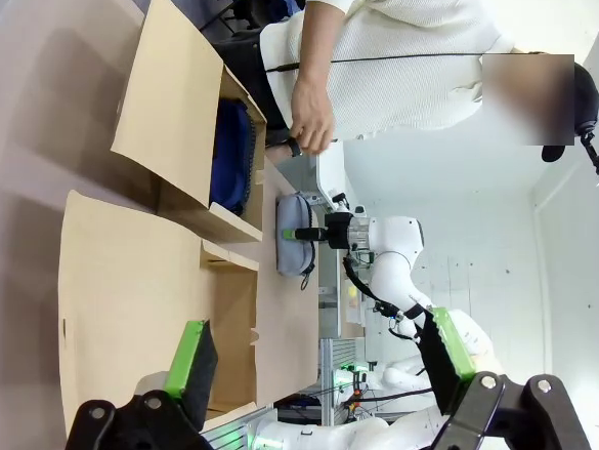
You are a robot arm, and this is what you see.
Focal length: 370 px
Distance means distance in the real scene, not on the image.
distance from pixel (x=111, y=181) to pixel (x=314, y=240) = 57.7 cm
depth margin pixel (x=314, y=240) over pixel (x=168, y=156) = 53.3 cm
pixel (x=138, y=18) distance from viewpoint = 45.5 cm
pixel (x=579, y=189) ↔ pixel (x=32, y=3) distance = 393.9 cm
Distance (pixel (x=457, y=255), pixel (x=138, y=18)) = 378.9 cm
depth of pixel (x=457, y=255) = 367.2 cm
